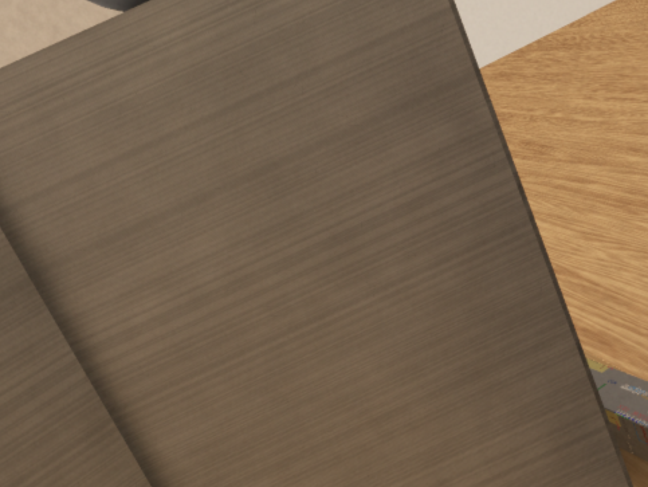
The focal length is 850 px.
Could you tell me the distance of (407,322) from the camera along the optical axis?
0.43m

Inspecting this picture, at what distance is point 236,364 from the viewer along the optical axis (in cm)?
42.9

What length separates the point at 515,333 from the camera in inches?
17.44

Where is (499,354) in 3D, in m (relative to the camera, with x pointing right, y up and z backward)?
(0.092, -0.058, -0.445)

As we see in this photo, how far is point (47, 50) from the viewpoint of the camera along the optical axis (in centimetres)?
37.7

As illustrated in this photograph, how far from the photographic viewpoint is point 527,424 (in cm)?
45.9

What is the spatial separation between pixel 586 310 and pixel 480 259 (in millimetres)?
1942

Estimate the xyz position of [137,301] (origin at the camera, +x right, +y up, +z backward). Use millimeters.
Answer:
(-90, -28, -414)

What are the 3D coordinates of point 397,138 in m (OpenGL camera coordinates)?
(0.035, 0.050, -0.407)

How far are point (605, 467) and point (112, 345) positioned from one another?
0.28 meters

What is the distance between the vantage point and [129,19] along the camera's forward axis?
37.8 centimetres

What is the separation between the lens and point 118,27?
378mm

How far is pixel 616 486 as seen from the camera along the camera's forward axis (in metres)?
0.48

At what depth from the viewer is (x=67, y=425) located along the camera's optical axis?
0.41m
